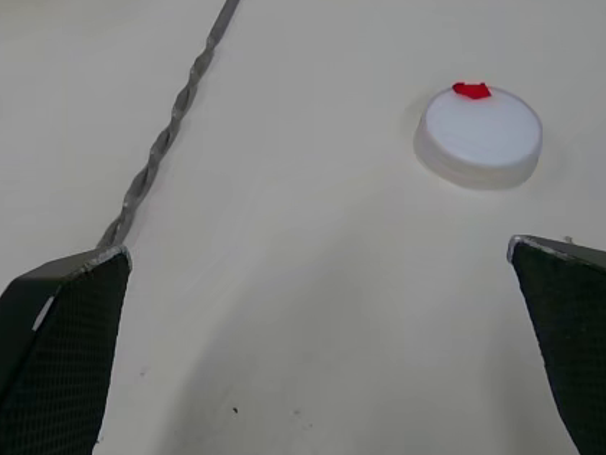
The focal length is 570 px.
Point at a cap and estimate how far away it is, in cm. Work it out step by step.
Pixel: (478, 136)
Endpoints: (421, 118), (538, 157)
Size in pixels = √((538 - 421)² + (157 - 118)²) = 123 px
True size ≈ 3.8 cm
Distance from the camera = focal length × true size / size in pixels = 570 × 3.8 / 123 = 17.6 cm
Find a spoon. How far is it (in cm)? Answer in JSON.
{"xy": [177, 120], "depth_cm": 19.4}
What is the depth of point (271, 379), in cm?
13.6
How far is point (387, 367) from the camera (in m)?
0.136
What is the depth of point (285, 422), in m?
0.129
